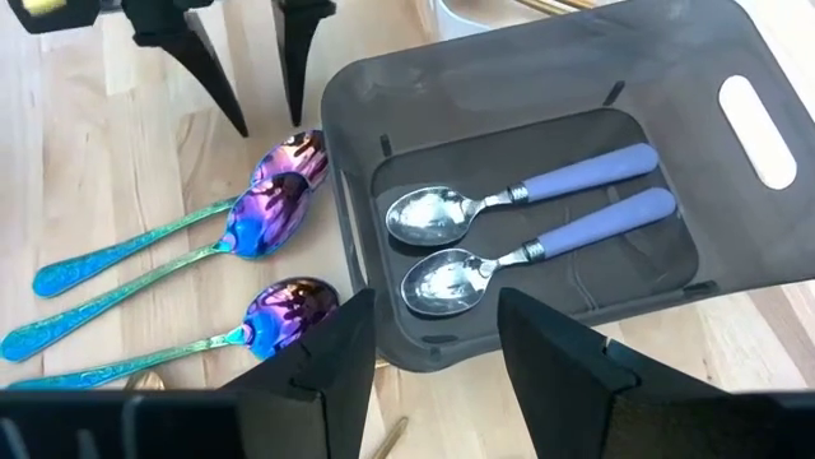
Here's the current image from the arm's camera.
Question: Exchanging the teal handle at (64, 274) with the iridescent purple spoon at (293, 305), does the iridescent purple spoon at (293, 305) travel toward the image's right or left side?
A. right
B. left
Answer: B. left

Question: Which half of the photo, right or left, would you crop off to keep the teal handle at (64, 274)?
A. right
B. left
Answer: A. right

